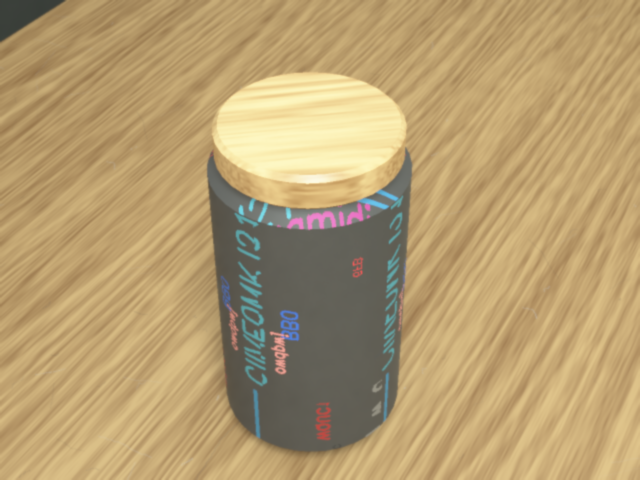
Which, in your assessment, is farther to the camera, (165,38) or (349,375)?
(165,38)

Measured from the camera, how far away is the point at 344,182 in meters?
0.365

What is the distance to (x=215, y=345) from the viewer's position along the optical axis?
1.668ft

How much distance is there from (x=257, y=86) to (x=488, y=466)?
190 millimetres

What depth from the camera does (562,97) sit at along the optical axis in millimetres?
678

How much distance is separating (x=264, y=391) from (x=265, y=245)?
3.18 inches

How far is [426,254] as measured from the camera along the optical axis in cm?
56.0

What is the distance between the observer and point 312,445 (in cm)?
44.8

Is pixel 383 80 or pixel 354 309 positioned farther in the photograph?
pixel 383 80

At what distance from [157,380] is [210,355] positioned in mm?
28

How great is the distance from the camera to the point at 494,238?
1.868 ft

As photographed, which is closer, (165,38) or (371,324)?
(371,324)

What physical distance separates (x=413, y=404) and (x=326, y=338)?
90mm

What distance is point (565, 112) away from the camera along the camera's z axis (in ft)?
2.180

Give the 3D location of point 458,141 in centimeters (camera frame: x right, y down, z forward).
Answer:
(8.5, -6.0, 64.0)

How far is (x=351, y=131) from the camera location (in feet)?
1.257

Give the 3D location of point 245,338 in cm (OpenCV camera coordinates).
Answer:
(-3.0, 4.0, 42.1)
